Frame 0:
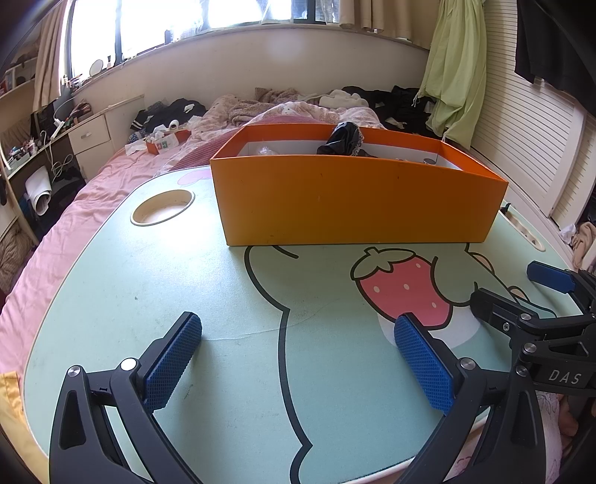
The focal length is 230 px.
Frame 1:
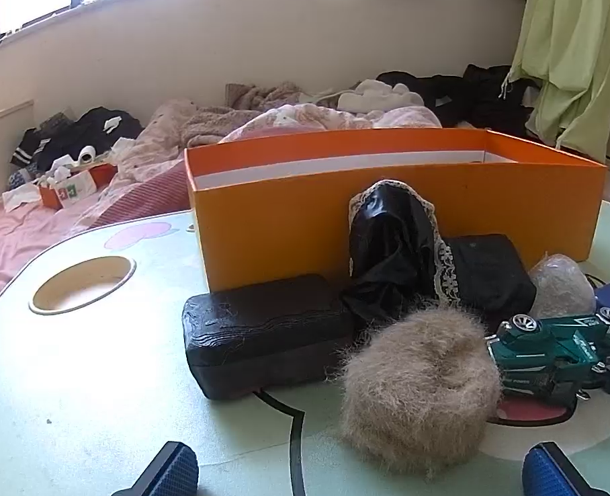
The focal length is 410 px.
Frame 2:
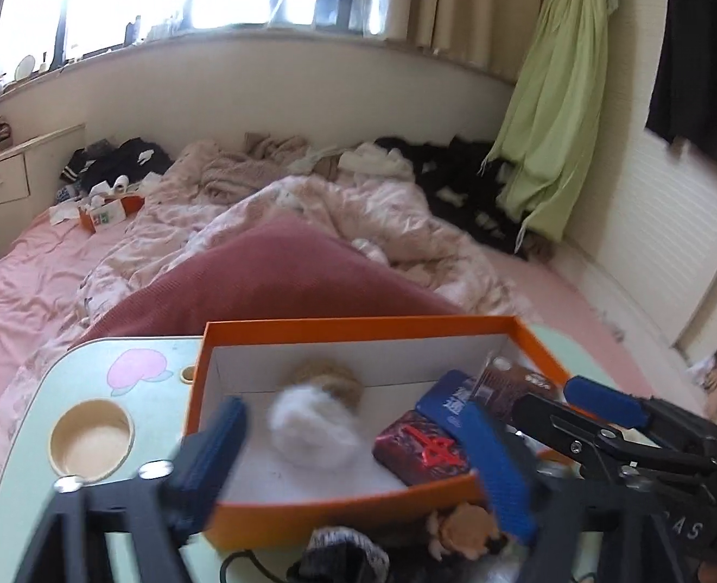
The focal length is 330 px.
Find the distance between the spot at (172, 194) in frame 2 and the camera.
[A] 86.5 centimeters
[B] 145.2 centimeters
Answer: [A] 86.5 centimeters
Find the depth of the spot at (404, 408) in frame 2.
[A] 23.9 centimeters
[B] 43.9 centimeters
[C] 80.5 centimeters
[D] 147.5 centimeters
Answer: [A] 23.9 centimeters
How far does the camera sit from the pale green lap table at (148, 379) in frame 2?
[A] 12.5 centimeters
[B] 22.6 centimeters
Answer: [B] 22.6 centimeters
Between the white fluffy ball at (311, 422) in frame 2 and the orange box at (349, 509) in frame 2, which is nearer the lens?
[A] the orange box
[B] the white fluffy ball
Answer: [A] the orange box
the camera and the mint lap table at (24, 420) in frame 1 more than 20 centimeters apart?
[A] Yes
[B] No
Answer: [B] No
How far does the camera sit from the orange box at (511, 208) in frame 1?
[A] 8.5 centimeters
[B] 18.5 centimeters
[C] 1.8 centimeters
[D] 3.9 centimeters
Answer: [B] 18.5 centimeters
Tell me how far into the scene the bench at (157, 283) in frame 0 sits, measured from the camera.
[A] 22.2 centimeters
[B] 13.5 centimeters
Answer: [B] 13.5 centimeters
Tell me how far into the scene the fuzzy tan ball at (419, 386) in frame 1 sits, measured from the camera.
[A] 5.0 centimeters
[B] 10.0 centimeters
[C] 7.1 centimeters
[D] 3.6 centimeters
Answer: [B] 10.0 centimeters
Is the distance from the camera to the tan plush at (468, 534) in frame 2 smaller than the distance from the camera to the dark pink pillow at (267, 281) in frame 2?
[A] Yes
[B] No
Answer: [A] Yes
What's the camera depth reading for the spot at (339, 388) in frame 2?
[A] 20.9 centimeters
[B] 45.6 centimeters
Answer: [A] 20.9 centimeters
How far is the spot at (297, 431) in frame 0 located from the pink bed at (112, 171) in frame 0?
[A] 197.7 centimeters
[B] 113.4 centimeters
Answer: [B] 113.4 centimeters
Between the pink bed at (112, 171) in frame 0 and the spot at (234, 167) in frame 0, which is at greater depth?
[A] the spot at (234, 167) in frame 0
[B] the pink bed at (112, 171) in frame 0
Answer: [B] the pink bed at (112, 171) in frame 0
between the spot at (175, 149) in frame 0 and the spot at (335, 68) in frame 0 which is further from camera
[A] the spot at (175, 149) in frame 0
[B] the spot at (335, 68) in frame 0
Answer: [B] the spot at (335, 68) in frame 0
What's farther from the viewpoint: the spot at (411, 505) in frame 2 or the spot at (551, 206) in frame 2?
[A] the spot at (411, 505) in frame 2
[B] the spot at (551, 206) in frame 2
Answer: [B] the spot at (551, 206) in frame 2
